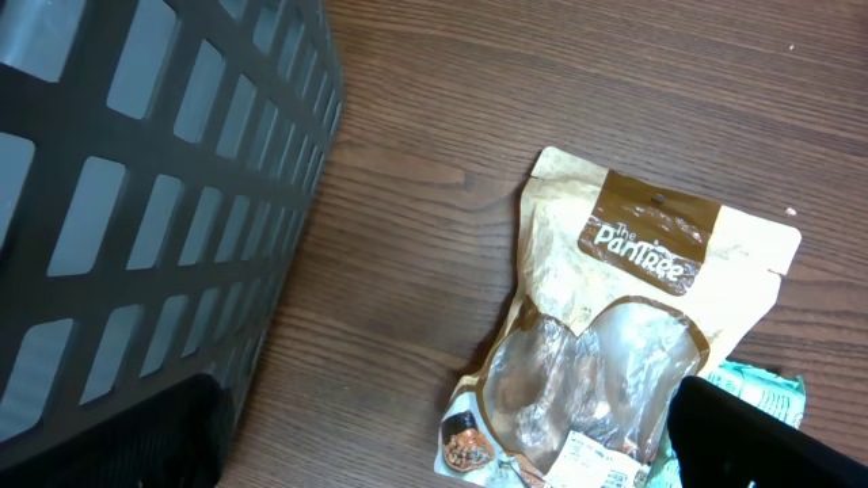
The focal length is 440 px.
**From the tips of the fingers, how far forward along the approach axis is the brown Pantree snack bag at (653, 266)? Tell me briefly.**
Around 159 mm forward.

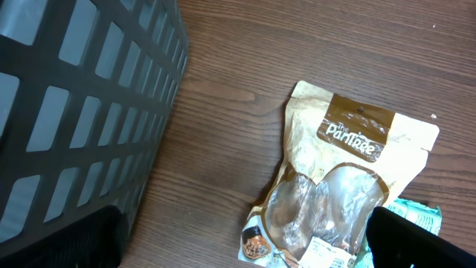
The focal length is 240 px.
**From the tips of the fingers, how far forward along the approach axis is the brown Pantree snack bag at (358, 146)? Tell me briefly.**
Around 159 mm forward.

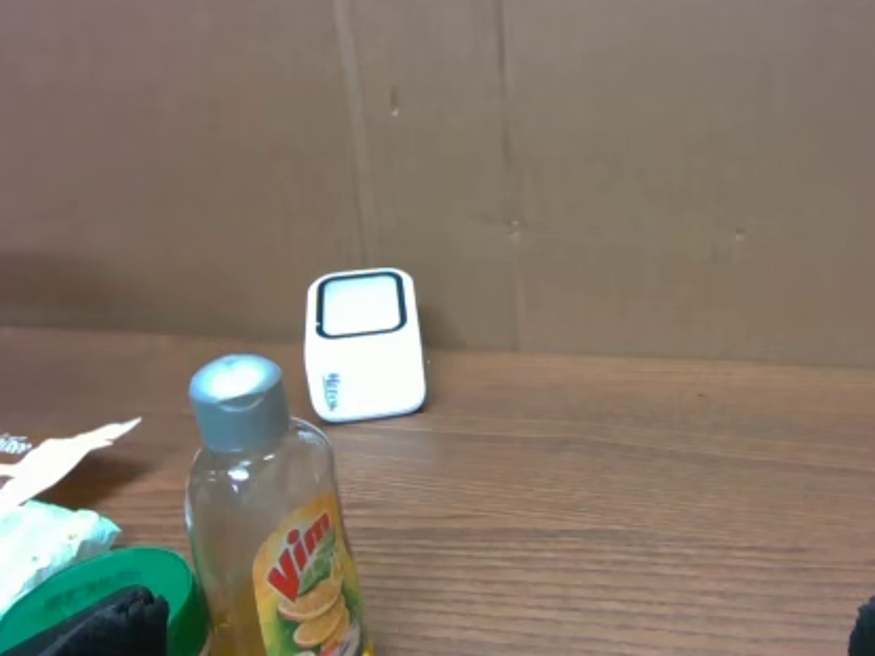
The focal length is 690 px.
**From the tips of the fingers, how far forward along the approach axis is the yellow bottle? Tell me briefly.**
Around 126 mm forward.

